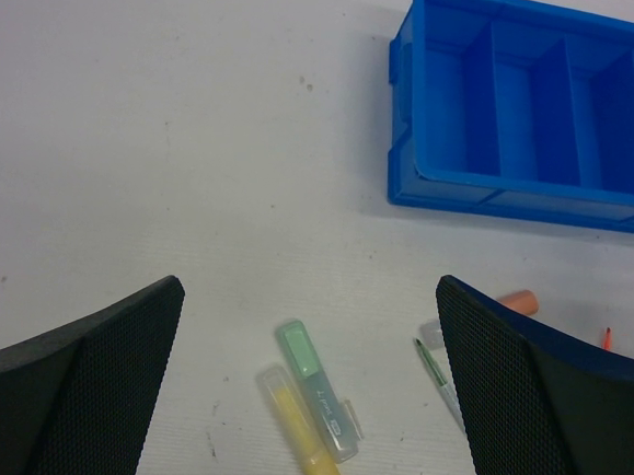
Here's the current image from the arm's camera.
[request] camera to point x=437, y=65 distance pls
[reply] 0.455 m.
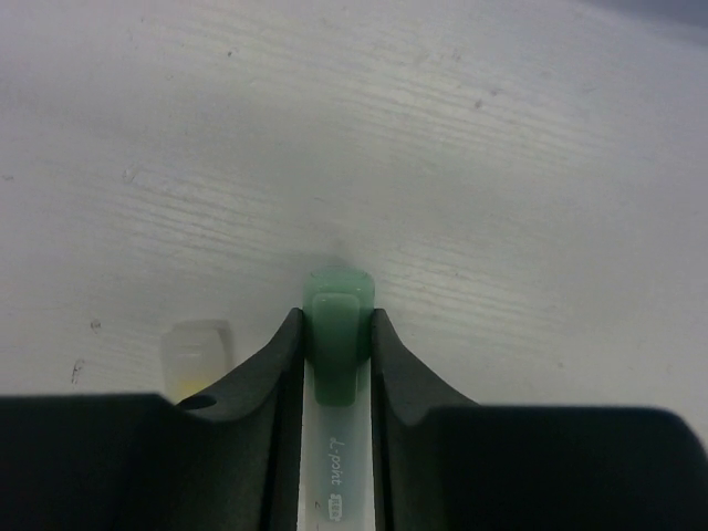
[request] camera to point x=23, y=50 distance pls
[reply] 0.137 m.
